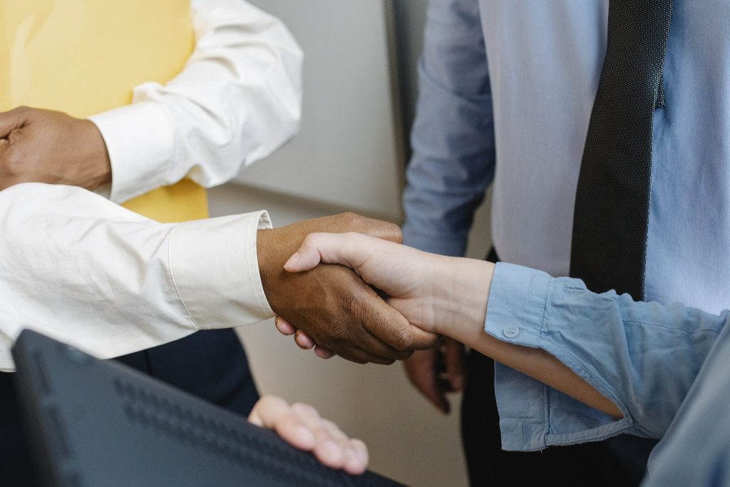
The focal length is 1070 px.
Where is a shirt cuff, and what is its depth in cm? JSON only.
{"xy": [525, 393], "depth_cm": 79.9}
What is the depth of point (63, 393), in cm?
48.6
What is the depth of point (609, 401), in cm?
76.0
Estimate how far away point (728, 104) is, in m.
0.733
